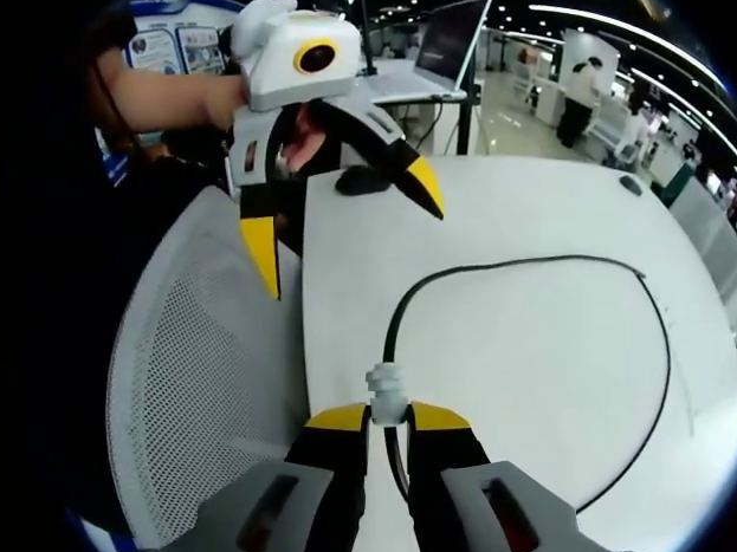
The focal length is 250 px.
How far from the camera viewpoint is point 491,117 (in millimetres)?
2637

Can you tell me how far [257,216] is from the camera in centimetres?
13.3

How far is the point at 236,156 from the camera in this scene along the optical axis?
0.130 metres

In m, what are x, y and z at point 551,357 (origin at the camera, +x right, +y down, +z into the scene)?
(0.209, 0.092, 0.220)

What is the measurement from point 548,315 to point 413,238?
0.697 feet

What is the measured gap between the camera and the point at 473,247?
1.071 ft

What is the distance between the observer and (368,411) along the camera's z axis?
10.1 cm

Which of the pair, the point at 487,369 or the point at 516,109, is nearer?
the point at 487,369

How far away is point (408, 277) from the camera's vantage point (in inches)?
12.15

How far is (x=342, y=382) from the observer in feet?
0.783

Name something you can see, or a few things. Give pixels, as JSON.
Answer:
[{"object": "mesh chair", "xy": [202, 378]}]

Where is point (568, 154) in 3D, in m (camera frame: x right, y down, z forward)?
(2.410, -1.525, 2.054)

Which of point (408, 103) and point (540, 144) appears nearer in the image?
point (408, 103)

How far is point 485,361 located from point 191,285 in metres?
0.308

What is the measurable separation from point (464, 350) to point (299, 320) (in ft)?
0.654

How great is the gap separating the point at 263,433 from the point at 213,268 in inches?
6.93

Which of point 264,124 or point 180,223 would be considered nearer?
point 264,124

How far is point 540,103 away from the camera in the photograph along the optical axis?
7.911 feet
